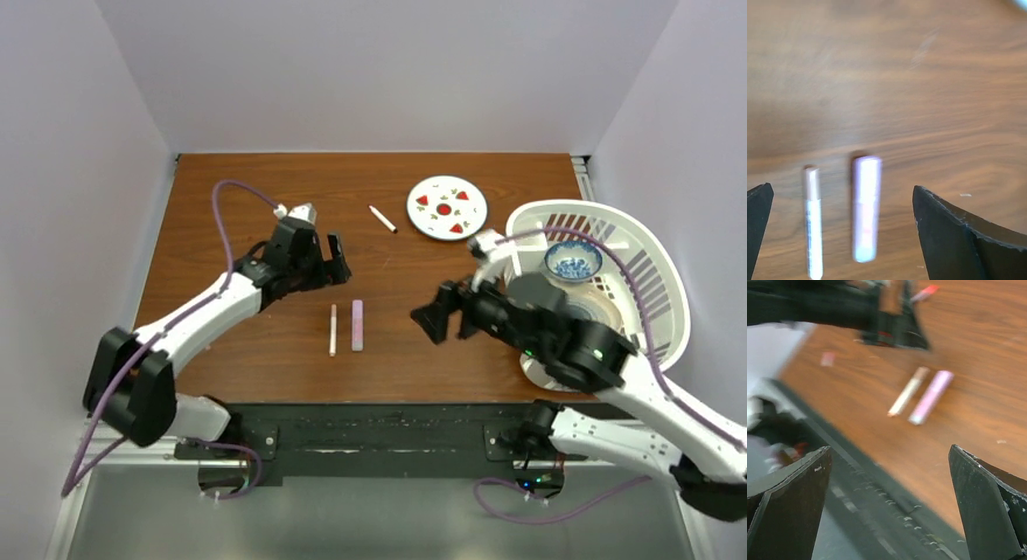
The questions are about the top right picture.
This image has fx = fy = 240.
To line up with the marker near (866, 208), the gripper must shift right.
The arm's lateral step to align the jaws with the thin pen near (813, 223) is 1.3 inches left.
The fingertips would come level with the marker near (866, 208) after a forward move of 1.6 inches.
